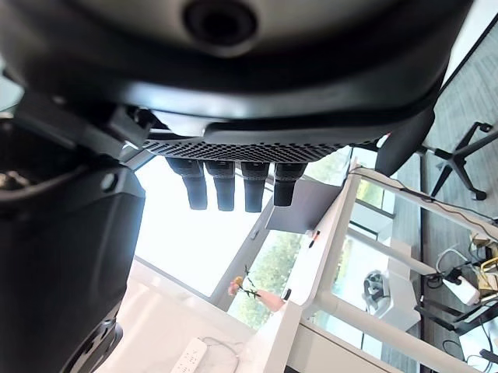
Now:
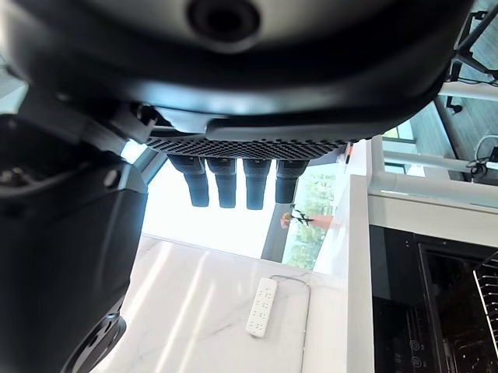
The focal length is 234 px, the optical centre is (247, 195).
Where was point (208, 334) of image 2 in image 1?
out of view
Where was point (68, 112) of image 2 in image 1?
on the gripper
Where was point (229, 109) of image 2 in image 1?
moved
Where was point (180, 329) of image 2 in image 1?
out of view
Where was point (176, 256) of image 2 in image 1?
hidden
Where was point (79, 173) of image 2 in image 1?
on the gripper
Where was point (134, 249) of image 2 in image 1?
on the gripper
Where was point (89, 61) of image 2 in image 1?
on the gripper
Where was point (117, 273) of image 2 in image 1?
on the gripper
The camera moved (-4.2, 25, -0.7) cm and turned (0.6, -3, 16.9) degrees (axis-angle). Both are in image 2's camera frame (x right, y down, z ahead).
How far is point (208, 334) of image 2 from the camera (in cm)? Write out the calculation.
In image 1: out of view, so can't triangulate
Depth by eye ~ 64.1 cm
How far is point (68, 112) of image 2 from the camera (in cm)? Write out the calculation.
In image 1: it moves with the camera, so can't triangulate
Depth by eye ~ 5.0 cm
